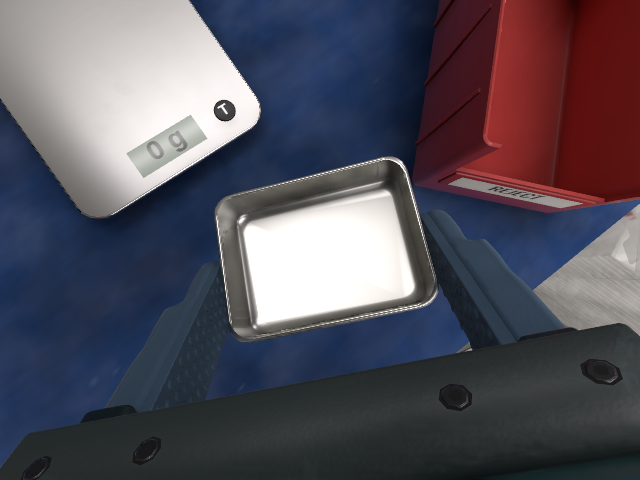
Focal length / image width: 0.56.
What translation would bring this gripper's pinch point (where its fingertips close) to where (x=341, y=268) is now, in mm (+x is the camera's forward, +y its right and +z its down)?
(5, 8, 5)

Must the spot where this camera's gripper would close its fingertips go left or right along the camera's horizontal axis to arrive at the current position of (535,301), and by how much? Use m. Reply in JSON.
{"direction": "right", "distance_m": 0.049}

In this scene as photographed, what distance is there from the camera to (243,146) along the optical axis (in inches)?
12.80

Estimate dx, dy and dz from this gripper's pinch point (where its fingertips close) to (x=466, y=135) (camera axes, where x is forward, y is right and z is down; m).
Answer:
(0.089, 0.095, -0.076)

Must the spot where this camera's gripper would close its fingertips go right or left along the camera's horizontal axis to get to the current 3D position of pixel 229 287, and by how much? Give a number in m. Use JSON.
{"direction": "left", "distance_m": 0.037}

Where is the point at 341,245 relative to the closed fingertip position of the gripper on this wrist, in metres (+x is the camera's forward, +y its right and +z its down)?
(0.007, 0.008, -0.005)

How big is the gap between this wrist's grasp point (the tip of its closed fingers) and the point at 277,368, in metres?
0.197

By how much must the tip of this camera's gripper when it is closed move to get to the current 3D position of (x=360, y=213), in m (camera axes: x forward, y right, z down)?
(0.009, 0.016, -0.019)

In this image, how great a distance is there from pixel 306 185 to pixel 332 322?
0.057 metres

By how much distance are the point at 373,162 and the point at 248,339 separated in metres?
0.083

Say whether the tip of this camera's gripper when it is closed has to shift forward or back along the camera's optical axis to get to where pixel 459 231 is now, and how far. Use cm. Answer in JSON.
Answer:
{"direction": "back", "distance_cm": 2.8}

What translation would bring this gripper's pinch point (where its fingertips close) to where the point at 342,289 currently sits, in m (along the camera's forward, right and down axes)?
(0.003, 0.008, 0.014)

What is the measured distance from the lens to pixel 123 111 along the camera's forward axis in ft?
0.972

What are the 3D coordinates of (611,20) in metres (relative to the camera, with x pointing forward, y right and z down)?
(0.325, 0.258, -0.194)

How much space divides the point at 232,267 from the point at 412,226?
0.076m

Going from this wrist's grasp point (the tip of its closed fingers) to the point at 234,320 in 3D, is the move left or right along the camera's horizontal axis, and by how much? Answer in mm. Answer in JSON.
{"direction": "left", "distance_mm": 35}

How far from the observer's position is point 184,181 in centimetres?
31.7

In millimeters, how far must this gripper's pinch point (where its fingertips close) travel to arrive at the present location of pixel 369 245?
21

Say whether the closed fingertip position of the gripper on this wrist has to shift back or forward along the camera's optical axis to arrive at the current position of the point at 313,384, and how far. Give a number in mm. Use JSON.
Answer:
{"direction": "back", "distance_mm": 88}

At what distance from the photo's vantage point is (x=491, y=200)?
13.58 inches
